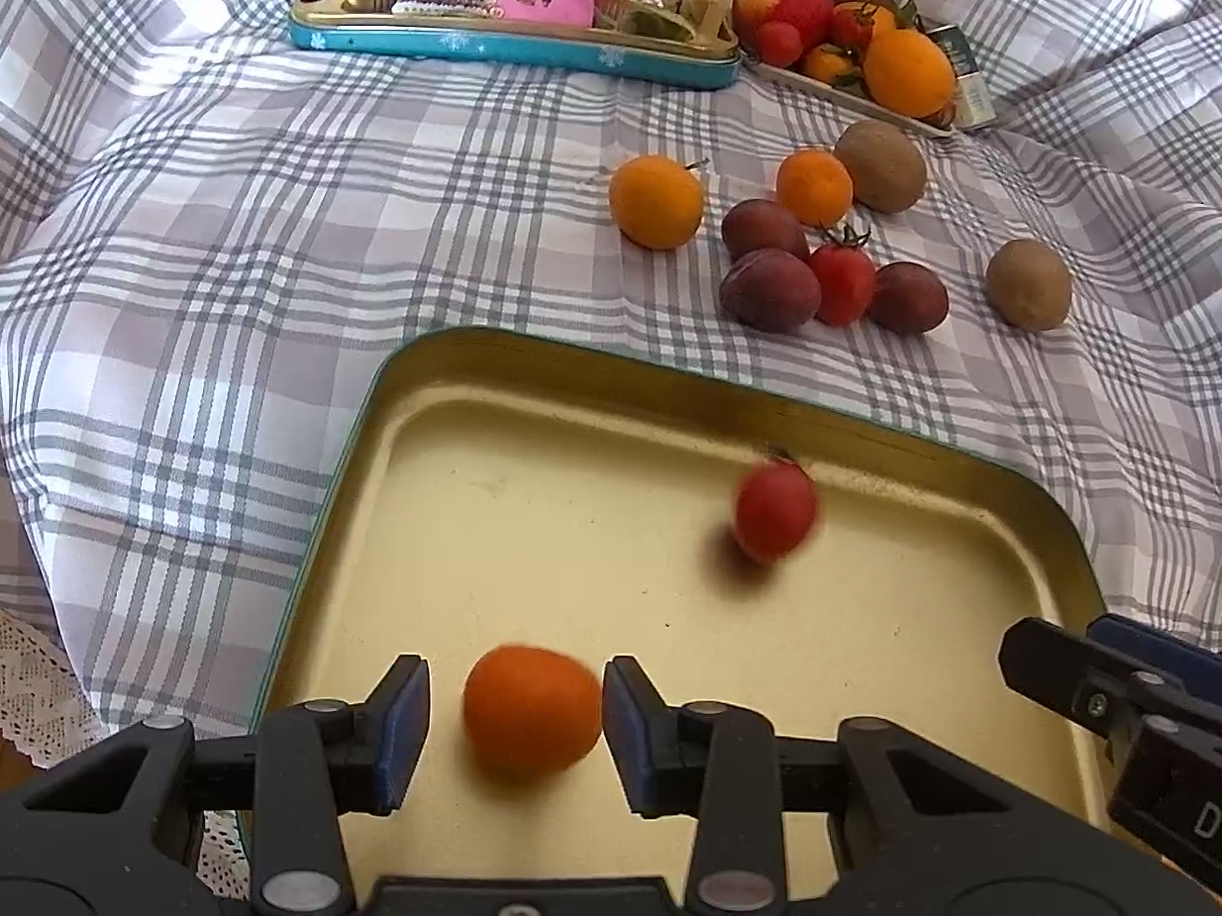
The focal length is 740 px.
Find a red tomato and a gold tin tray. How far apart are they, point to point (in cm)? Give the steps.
Red tomato: at (775, 510), depth ≈ 24.3 cm
Gold tin tray: at (565, 451), depth ≈ 27.5 cm
Offset in the image plane ≈ 7.4 cm
Depth offset = 27.5 - 24.3 = 3.2 cm
Total distance = √(offset in the image plane² + depth offset²) = √(7.4² + 3.2²) = 8.1 cm
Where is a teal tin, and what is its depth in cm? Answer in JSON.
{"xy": [516, 50], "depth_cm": 39.9}
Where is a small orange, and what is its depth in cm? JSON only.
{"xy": [533, 720], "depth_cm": 18.6}
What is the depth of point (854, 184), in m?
0.367
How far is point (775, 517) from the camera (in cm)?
24.3
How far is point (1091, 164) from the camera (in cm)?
39.5
